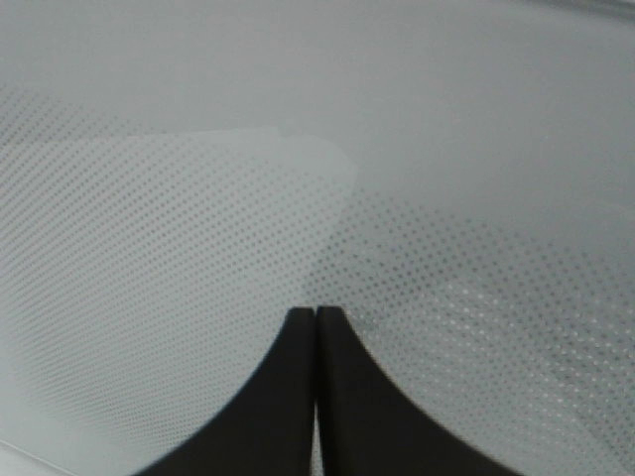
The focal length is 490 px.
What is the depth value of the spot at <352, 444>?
The camera is 64 millimeters from the spot at <352, 444>.
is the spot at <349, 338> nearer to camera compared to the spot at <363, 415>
No
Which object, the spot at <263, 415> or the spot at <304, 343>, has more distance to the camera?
Farther: the spot at <304, 343>
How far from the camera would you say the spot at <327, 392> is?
About 83 millimeters from the camera.
